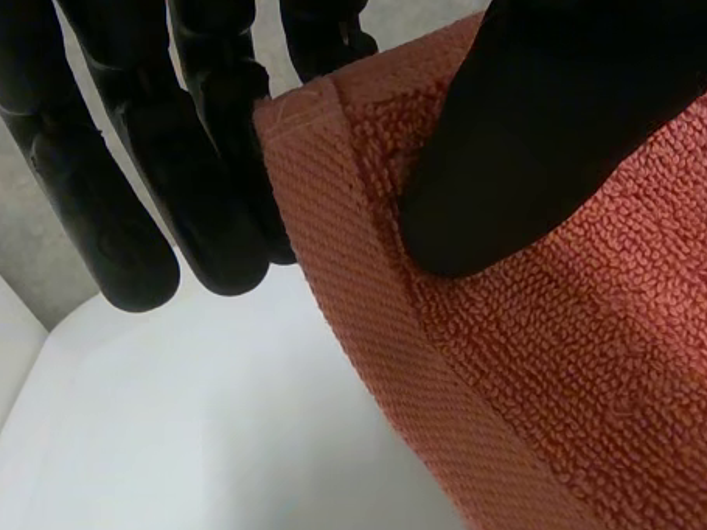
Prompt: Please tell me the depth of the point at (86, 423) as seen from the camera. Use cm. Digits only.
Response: 36.5

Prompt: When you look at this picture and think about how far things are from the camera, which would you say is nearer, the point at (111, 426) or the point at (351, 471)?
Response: point at (351, 471)

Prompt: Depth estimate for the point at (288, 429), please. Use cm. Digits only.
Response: 26.6

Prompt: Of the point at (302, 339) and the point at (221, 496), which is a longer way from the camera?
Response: point at (302, 339)

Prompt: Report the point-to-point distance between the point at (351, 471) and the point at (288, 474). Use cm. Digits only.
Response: 3.0

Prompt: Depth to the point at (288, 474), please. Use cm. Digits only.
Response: 23.9

